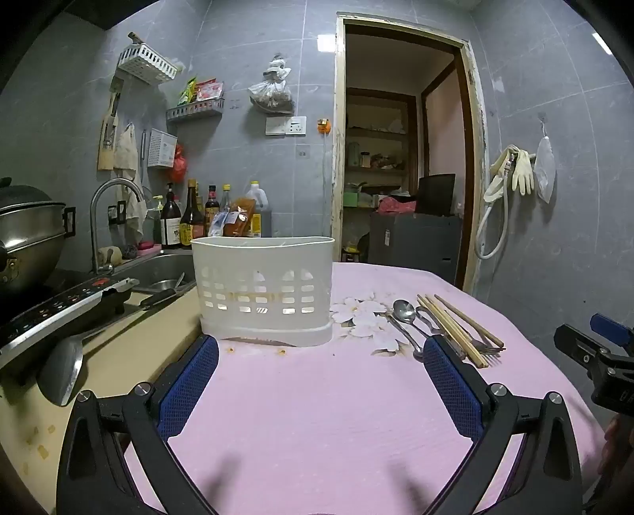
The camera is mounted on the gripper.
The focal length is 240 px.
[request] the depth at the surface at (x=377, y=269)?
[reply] Roughly 0.637 m from the viewpoint.
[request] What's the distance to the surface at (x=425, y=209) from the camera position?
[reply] Maybe 1.676 m.
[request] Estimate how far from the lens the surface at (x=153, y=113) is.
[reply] Roughly 0.681 m from the viewpoint.
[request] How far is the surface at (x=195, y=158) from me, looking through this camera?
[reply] The camera is 0.934 m from the surface at (x=195, y=158).
